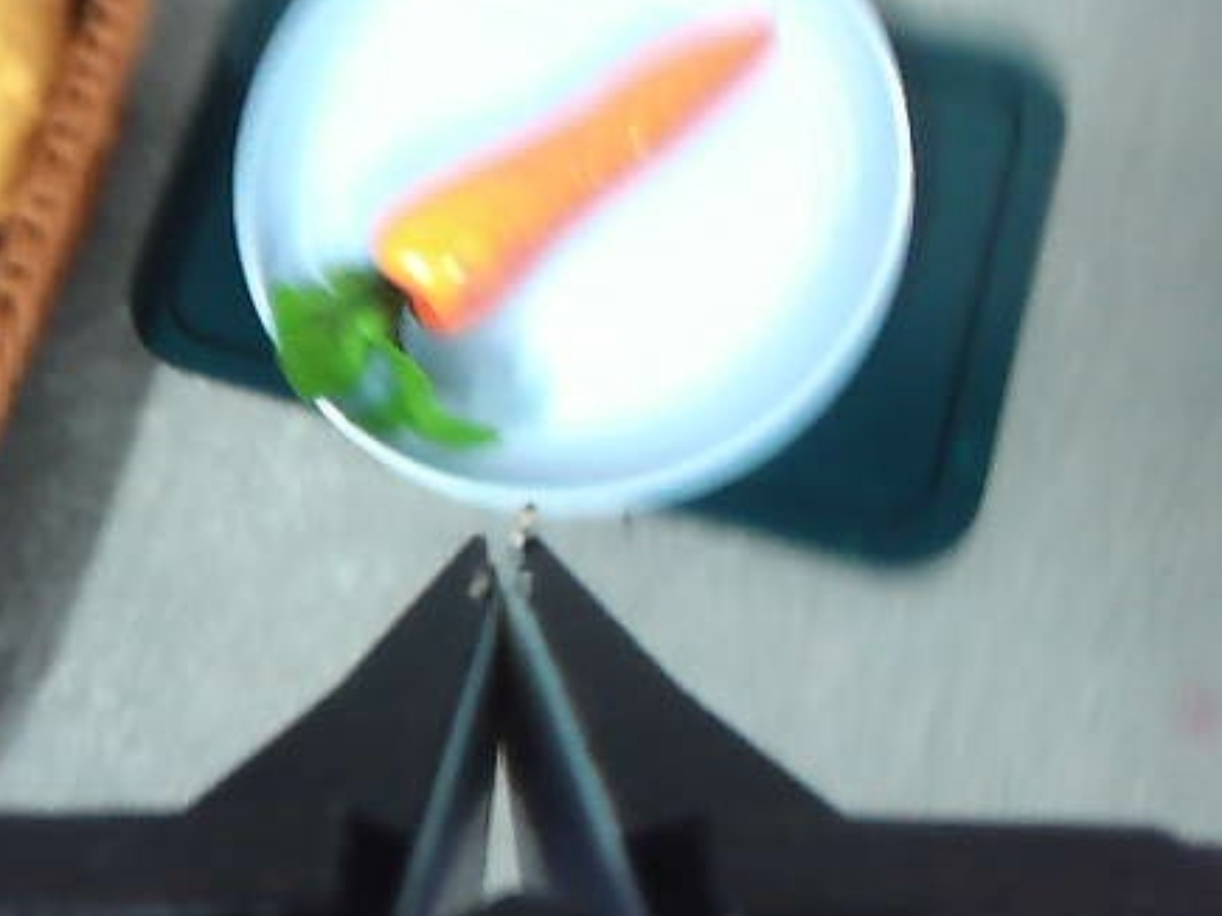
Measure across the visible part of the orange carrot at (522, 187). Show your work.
Real size ≈ 11.9 cm
Edges: (404, 294), (691, 36)
Size in the image = √((691 - 404)² + (294 - 36)²) = 386 px
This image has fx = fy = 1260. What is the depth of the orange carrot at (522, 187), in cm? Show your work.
Distance = focal length × real size / size in the image = 1260 × 11.9 / 386 = 38.8 cm
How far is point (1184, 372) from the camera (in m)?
0.366
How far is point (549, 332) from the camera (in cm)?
38.8
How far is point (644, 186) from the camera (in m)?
0.395
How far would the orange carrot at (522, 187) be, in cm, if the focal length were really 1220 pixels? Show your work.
Distance = focal length × real size / size in the image = 1220 × 11.9 / 386 = 37.6 cm
